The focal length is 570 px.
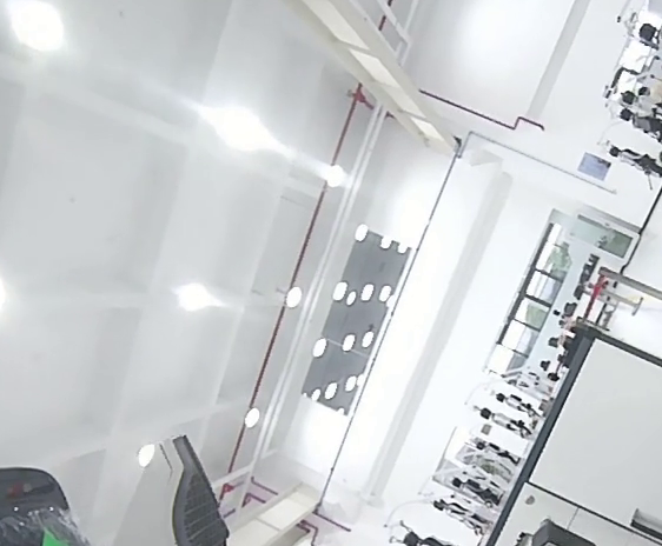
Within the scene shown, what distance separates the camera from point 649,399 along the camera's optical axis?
994mm

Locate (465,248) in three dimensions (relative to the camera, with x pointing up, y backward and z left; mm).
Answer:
(214, -5935, -1394)

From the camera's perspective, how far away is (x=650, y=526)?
37.96 inches

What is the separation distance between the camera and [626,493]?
3.256ft

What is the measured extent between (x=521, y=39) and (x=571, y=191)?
159.5 centimetres

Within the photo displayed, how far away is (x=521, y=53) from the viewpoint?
5.799m

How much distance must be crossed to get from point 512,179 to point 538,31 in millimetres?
1445

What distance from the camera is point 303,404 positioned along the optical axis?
21.900 feet

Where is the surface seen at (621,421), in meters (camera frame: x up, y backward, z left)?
(-0.292, -1.009, -0.559)

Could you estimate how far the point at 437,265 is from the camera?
6.080 meters

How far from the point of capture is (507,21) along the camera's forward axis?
19.262 ft

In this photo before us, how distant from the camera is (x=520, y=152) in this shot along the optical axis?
579.1 centimetres

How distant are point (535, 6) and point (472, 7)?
0.637 metres

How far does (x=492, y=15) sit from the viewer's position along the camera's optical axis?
594.0 cm

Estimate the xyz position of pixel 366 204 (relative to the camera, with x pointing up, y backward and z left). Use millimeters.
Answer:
(692, -6565, -424)

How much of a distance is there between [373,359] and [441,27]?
352.5cm
